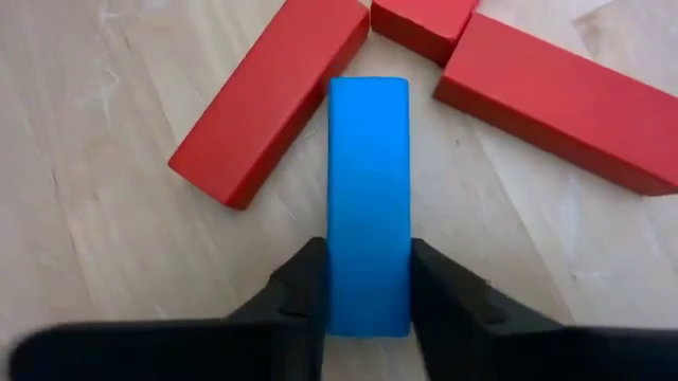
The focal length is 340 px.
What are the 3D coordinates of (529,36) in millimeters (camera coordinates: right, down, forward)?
(53, -44, 96)

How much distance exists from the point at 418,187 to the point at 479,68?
3.8 centimetres

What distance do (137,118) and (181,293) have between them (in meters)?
0.058

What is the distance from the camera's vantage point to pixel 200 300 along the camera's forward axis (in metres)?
0.104

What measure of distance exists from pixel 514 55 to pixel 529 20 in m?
0.022

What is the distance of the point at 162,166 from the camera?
4.26 inches

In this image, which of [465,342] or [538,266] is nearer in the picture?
[465,342]

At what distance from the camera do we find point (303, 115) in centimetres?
10.5

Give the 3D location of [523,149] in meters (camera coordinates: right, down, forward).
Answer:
(0.057, -0.013, 0.107)

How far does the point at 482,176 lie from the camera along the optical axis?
0.106 meters

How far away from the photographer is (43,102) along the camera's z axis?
0.109 meters

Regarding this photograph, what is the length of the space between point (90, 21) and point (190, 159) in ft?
0.210

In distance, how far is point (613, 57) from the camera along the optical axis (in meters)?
0.105

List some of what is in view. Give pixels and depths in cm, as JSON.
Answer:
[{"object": "blue block", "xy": [369, 181], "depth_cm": 9.4}]

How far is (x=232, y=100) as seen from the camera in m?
0.098

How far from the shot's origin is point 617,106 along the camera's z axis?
93mm

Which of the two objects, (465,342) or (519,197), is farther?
(519,197)
